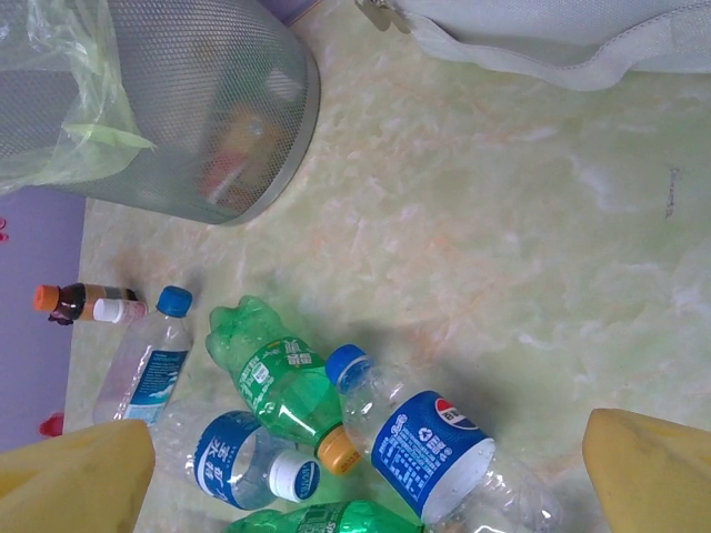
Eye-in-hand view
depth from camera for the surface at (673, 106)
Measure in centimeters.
23.1

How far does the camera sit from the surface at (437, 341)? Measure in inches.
11.4

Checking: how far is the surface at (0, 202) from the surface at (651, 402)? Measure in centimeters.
86.2

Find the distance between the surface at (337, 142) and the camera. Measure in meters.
0.380

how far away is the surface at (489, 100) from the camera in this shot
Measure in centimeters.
29.8

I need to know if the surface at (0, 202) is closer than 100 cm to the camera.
Yep

